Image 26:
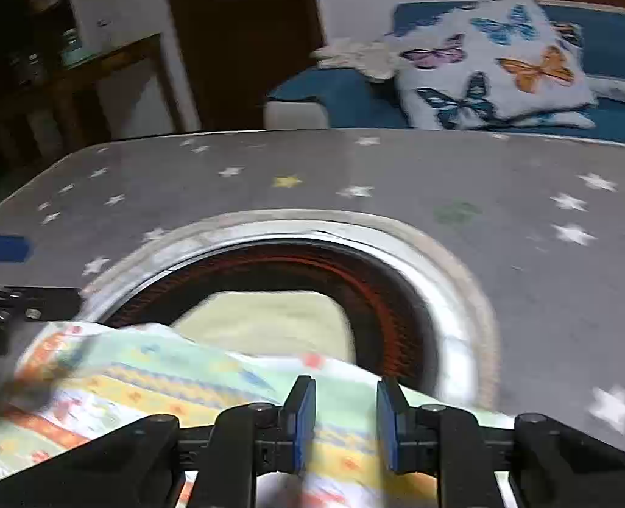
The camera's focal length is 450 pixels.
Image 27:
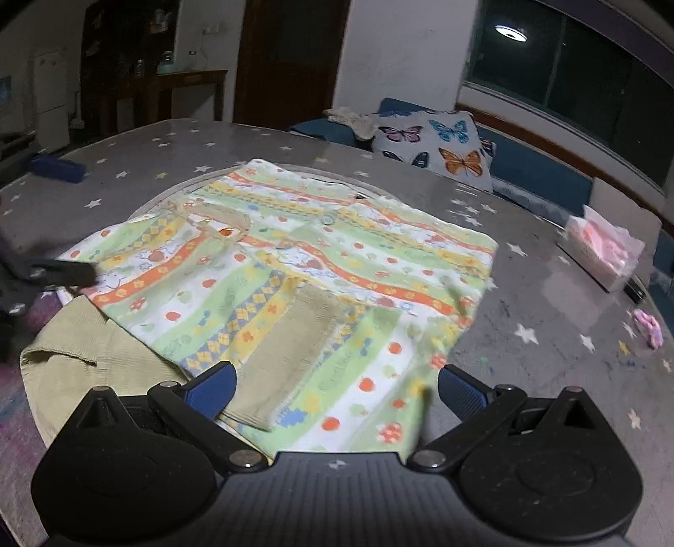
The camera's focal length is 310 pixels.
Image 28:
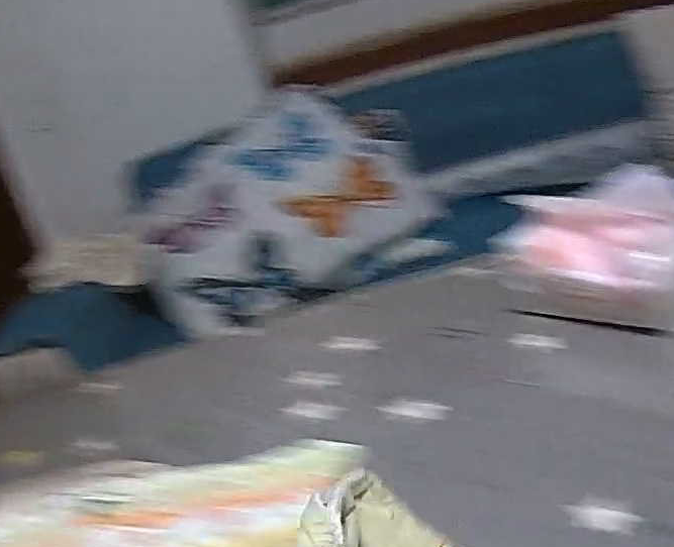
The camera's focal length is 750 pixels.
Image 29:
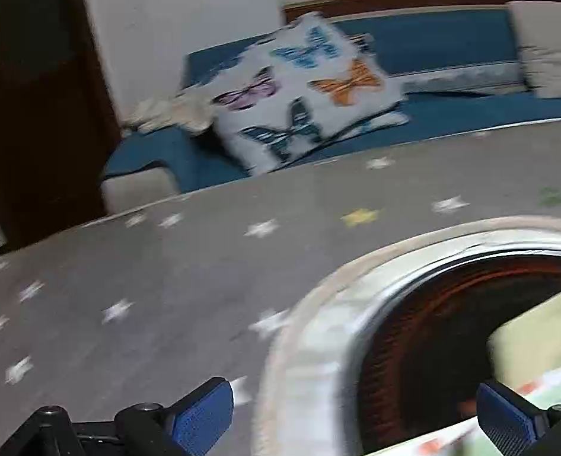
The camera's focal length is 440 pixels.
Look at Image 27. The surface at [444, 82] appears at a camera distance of 149 cm.
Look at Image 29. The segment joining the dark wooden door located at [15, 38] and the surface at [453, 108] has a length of 198 cm.
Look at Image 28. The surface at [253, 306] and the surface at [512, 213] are 62 cm apart.
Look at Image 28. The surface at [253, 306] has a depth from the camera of 153 cm.
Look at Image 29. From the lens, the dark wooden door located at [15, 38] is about 169 cm away.
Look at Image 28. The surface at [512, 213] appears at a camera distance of 169 cm.
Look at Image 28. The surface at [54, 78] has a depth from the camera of 197 cm.
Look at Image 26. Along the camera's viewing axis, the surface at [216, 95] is 238 cm out.
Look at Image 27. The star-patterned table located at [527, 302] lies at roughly 26 cm from the camera.
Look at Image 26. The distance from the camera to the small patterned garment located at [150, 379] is 21 cm.
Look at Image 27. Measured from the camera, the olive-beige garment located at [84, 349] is 13 cm away.
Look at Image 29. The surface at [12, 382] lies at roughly 28 cm from the camera.
